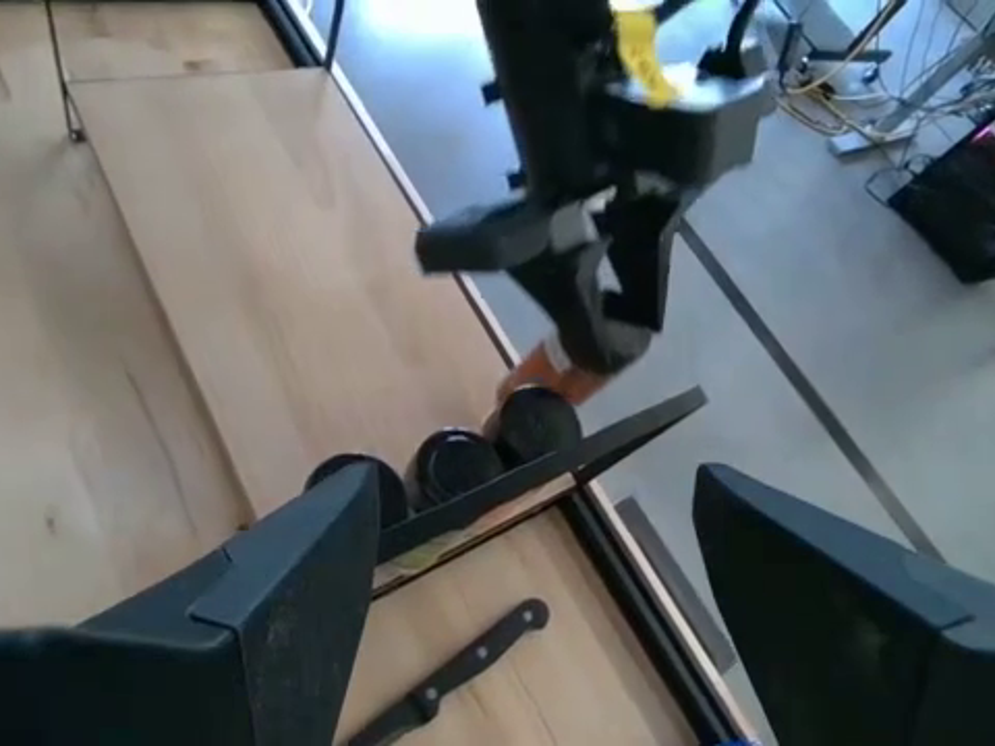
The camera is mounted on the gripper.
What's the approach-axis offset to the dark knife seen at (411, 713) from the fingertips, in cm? Roughly 19 cm.
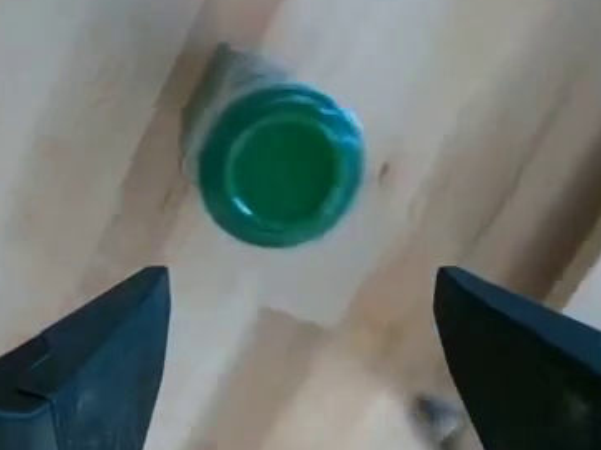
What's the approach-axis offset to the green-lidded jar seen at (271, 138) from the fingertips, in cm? Roughly 4 cm.
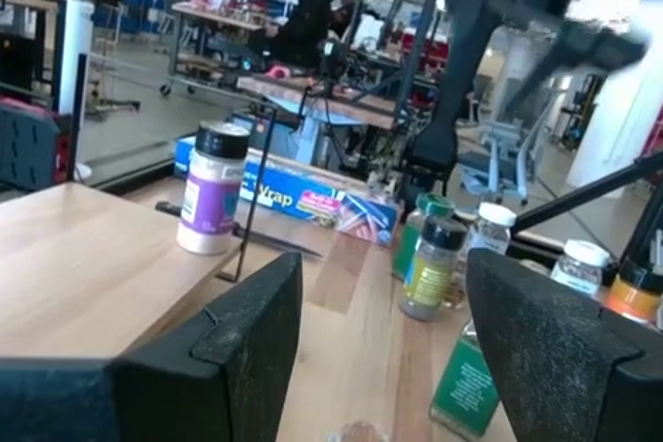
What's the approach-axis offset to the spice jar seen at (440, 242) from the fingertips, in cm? Roughly 32 cm.
